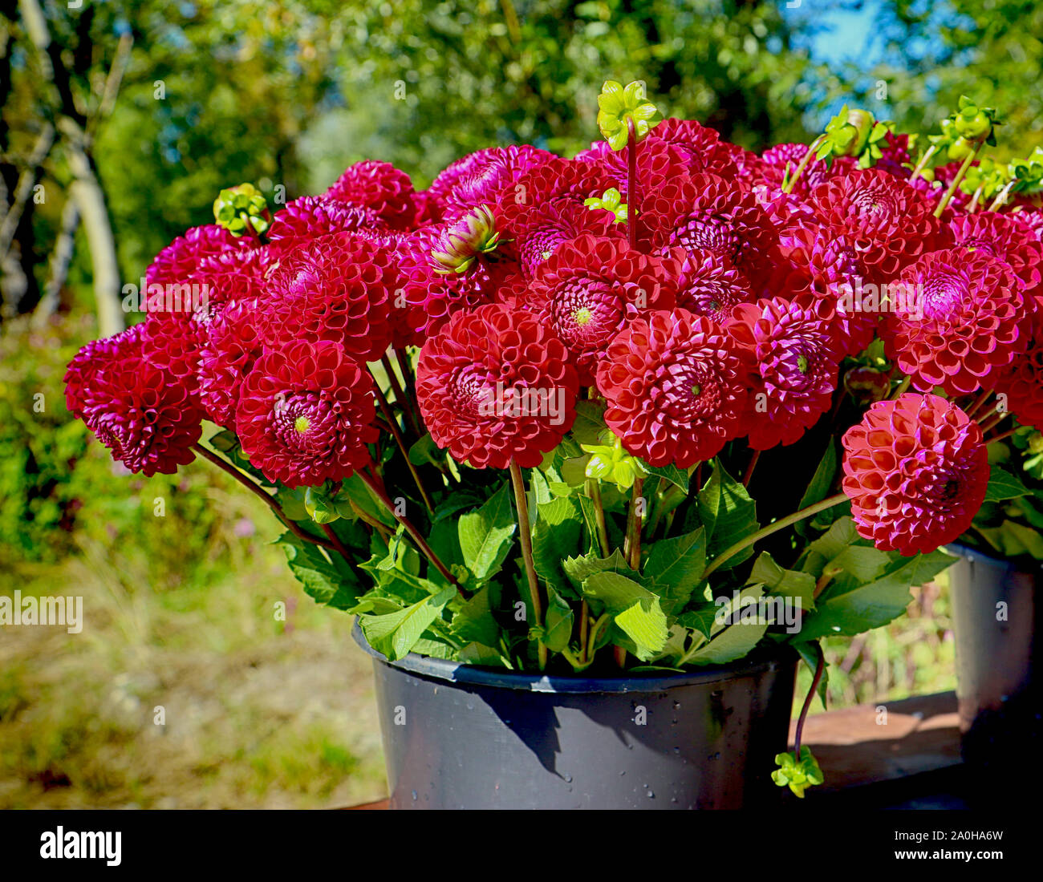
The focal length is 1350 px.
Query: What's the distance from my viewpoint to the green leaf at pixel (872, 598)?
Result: around 90.1 centimetres
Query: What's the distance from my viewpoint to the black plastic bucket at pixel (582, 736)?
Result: around 86.4 centimetres
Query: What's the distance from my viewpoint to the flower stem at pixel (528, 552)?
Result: around 84.5 centimetres
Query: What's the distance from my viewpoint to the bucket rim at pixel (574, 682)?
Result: around 84.3 centimetres
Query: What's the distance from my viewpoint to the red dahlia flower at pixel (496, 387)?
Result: around 75.7 centimetres
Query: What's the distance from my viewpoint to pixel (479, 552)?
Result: around 87.1 centimetres
